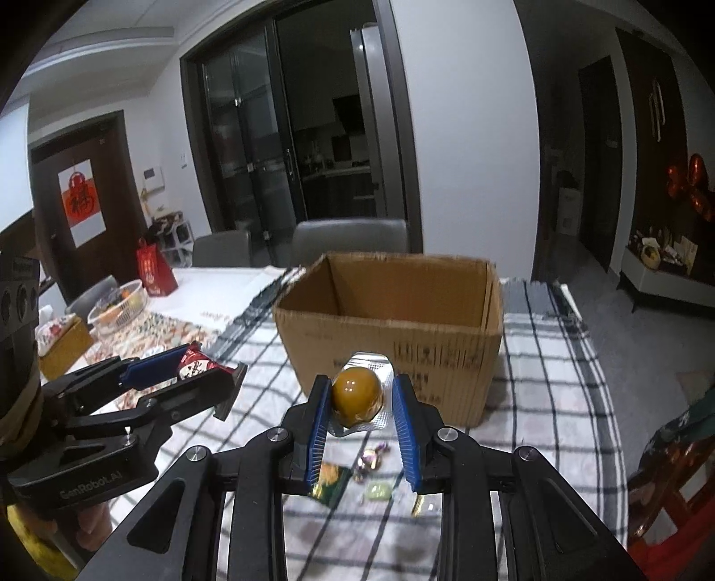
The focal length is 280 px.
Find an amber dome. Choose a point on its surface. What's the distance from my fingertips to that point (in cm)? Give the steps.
Where the fingertips would meet: pixel (364, 383), depth ≈ 12.9 cm
Amber dome: pixel (358, 395), depth ≈ 11.5 cm
Ahead = object depth - fingertip depth = 11.5 - 12.9 = -1.4 cm
Right of the fingertips ≈ -0.3 cm
Down from the fingertips ≈ 0.1 cm
Distance = sqrt(ahead^2 + right^2 + down^2) = sqrt((-1.4)^2 + (-0.3)^2 + 0.1^2) = 1.4 cm
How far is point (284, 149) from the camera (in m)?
1.411
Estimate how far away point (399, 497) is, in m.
0.233
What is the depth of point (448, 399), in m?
0.265
